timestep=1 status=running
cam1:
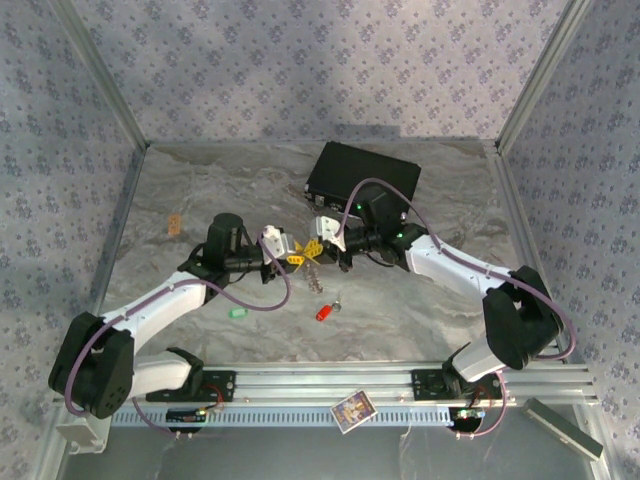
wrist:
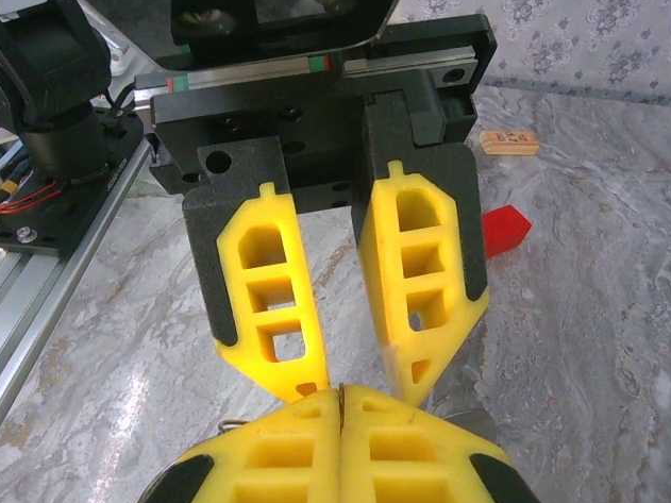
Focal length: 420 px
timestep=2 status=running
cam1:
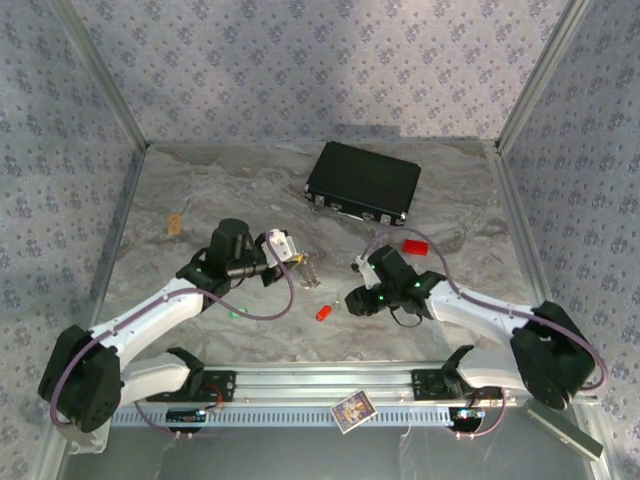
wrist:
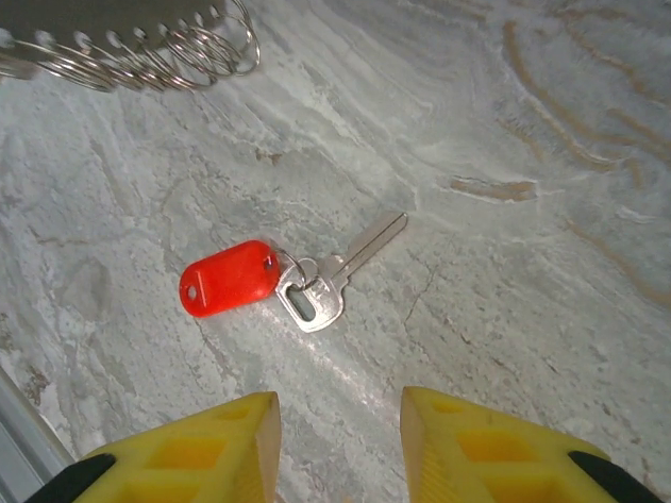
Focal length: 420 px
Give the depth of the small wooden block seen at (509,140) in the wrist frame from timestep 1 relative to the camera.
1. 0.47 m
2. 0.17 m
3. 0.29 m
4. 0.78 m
1.
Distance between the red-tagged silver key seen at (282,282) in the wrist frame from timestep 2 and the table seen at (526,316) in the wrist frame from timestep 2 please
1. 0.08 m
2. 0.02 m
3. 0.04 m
1.
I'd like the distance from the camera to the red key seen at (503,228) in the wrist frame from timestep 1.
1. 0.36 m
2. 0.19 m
1.
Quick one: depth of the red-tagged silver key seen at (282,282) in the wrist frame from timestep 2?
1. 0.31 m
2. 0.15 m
2.
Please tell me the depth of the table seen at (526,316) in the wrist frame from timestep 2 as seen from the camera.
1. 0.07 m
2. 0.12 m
2.
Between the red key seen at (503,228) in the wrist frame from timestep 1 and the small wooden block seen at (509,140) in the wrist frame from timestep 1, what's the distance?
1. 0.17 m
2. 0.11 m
1.
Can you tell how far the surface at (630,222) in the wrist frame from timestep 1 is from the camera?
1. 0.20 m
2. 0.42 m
2.
